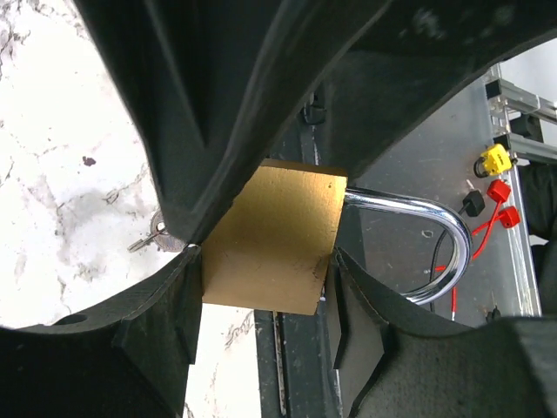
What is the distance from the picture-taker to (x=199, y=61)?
6.7 centimetres

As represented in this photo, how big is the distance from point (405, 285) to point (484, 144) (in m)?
0.356

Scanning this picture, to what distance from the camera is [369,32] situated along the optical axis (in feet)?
0.443

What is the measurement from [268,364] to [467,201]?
42.1 cm

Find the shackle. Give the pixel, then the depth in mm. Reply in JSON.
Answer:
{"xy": [435, 248], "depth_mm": 489}

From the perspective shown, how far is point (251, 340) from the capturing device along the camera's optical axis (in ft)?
1.066

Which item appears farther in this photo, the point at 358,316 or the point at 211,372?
the point at 211,372

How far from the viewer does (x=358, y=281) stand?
0.331ft

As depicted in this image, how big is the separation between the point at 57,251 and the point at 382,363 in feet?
0.862

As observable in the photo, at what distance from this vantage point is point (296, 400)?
0.342 meters

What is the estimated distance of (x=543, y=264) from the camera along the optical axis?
746 millimetres

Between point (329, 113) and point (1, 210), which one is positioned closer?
point (329, 113)

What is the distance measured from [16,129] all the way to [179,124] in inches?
9.71

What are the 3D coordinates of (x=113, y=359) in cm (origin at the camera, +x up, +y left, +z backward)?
(-2.8, 3.3, -6.6)

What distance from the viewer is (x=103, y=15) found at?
0.226 feet

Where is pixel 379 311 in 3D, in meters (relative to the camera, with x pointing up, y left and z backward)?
(-0.023, -0.023, -0.079)

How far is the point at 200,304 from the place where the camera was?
134 mm

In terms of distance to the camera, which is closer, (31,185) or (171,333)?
(171,333)
